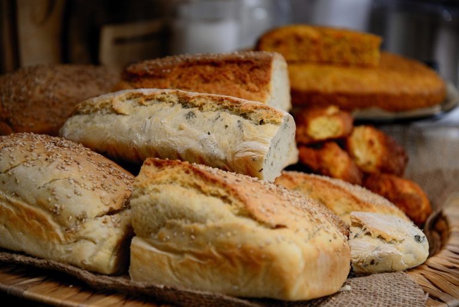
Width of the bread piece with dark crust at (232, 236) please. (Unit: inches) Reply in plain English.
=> Width-wise, the bread piece with dark crust at (232, 236) comes in at 3.7 in.
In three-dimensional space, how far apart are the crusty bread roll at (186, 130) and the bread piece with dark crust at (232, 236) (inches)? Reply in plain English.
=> The direct distance between the crusty bread roll at (186, 130) and the bread piece with dark crust at (232, 236) works out to 5.7 in.
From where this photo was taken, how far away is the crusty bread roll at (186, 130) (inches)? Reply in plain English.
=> The crusty bread roll at (186, 130) is at a depth of 27.6 in.
